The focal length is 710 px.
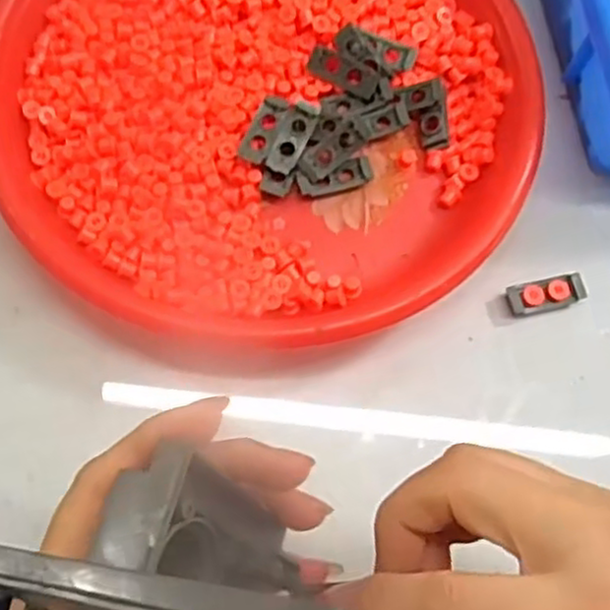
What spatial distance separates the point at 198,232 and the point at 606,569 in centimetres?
21.1

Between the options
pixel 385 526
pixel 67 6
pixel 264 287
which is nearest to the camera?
pixel 385 526

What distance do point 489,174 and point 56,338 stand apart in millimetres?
215

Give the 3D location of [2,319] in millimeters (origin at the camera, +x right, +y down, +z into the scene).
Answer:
(-137, 6, 311)

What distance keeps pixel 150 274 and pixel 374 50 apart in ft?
0.513

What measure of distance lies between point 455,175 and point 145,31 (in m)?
0.167

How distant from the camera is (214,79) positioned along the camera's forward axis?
341 mm

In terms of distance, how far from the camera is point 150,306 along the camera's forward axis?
0.301m

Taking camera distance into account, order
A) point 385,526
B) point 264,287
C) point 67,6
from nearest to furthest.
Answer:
point 385,526
point 264,287
point 67,6

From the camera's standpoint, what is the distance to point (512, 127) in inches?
13.48

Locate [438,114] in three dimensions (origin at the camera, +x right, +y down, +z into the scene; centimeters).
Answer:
(6.4, -9.2, 34.7)

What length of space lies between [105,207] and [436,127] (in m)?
0.163

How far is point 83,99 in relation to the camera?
1.084ft

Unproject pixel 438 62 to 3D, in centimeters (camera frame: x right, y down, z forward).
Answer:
(6.6, -12.1, 35.9)

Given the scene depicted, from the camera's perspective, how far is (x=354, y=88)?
350mm

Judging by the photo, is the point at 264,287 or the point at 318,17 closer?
the point at 264,287

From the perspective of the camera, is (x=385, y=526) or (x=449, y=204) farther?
(x=449, y=204)

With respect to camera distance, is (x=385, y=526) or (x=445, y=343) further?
(x=445, y=343)

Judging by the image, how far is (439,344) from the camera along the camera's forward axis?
330 mm

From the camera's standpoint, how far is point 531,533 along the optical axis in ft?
0.605

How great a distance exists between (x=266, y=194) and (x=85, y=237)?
0.283 ft

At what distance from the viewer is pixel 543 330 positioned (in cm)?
33.1

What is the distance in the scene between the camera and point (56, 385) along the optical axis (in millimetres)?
307
